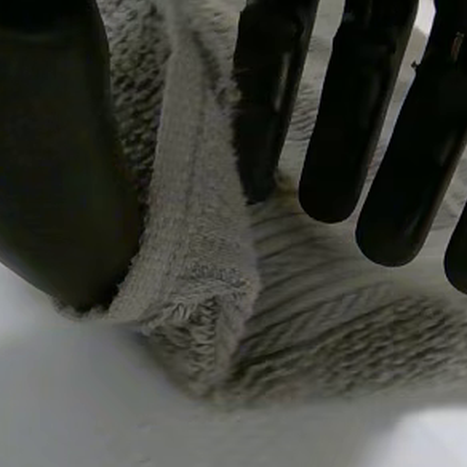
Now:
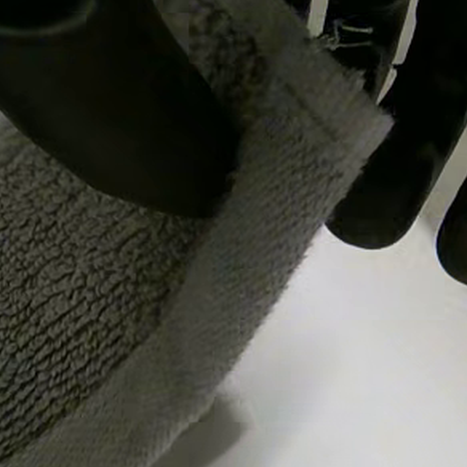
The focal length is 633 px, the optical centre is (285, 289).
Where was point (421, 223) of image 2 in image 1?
out of view
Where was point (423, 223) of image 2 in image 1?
out of view
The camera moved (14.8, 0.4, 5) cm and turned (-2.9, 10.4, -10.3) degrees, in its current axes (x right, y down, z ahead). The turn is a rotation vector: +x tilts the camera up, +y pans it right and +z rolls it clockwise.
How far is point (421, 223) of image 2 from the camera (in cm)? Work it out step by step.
Match in image 1: out of view, so can't triangulate
Estimated depth ≈ 57.3 cm
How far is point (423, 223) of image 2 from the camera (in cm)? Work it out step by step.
Match in image 1: out of view, so can't triangulate
Estimated depth ≈ 57.3 cm
